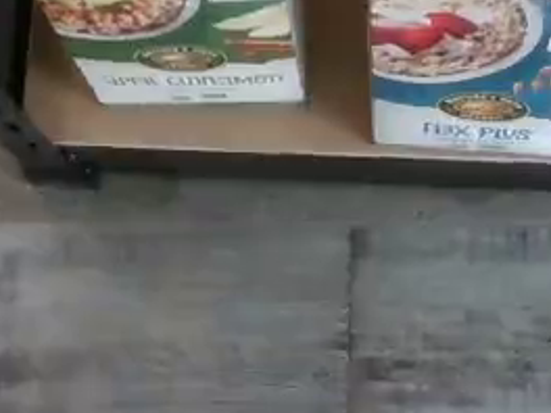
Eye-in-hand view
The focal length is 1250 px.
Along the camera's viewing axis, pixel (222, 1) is 631 mm out.
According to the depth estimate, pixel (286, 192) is 848 mm from the camera.
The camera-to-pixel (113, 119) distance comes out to 784 mm.
